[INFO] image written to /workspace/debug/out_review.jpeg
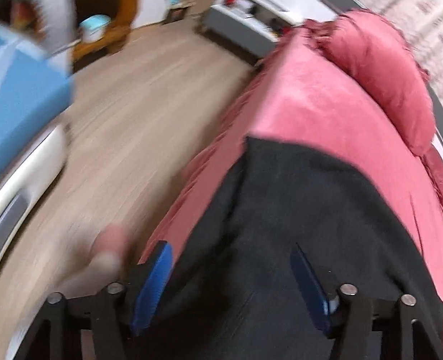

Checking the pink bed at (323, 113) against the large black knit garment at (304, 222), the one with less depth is the large black knit garment.
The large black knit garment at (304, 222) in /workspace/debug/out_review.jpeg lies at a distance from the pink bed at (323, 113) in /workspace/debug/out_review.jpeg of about thirty-one centimetres.
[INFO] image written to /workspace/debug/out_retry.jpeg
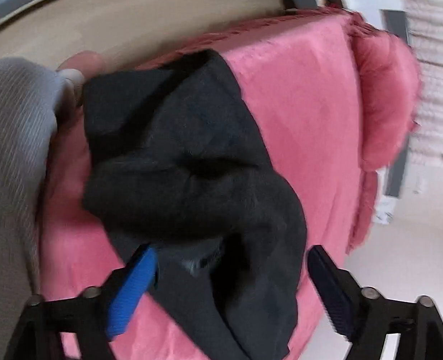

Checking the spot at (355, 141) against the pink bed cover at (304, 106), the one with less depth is the pink bed cover at (304, 106).
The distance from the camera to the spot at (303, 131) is thirty-nine centimetres.
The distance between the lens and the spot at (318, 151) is forty-seven centimetres.
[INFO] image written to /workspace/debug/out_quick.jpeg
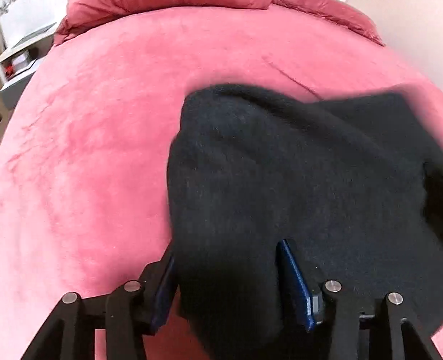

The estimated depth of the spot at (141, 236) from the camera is nineteen centimetres.
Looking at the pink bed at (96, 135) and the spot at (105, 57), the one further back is the spot at (105, 57).
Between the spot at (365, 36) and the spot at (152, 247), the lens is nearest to the spot at (152, 247).
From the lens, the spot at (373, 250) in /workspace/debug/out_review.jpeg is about twenty-four centimetres away.
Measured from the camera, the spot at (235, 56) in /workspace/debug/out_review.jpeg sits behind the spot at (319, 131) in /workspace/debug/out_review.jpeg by one hundred two centimetres.
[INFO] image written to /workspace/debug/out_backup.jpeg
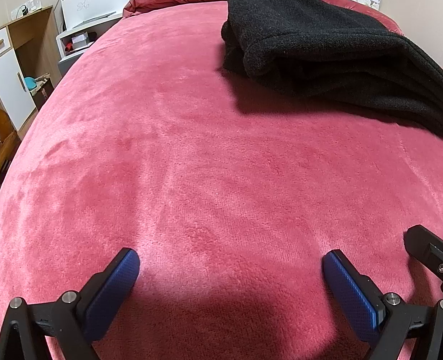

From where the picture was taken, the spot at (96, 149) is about seventeen centimetres away.
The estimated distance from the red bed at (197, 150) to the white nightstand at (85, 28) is one hundred seventy-two centimetres.
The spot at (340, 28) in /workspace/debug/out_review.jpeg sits sixty-eight centimetres from the camera.
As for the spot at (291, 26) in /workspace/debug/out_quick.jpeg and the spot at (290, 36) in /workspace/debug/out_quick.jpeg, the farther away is the spot at (291, 26) in /workspace/debug/out_quick.jpeg.
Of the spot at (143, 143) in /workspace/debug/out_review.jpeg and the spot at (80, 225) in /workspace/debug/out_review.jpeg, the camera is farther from the spot at (143, 143) in /workspace/debug/out_review.jpeg.
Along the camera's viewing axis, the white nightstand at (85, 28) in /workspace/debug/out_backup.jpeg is one hundred nine centimetres out.
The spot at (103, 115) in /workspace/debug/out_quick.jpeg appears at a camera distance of twenty-nine centimetres.
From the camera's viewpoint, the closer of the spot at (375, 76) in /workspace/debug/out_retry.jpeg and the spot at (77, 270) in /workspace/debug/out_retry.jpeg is the spot at (77, 270) in /workspace/debug/out_retry.jpeg.
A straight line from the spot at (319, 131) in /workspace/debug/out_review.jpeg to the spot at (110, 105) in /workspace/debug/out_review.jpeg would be seventy-seven centimetres long.
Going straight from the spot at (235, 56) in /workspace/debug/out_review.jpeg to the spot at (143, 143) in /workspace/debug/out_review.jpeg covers one hundred five centimetres.
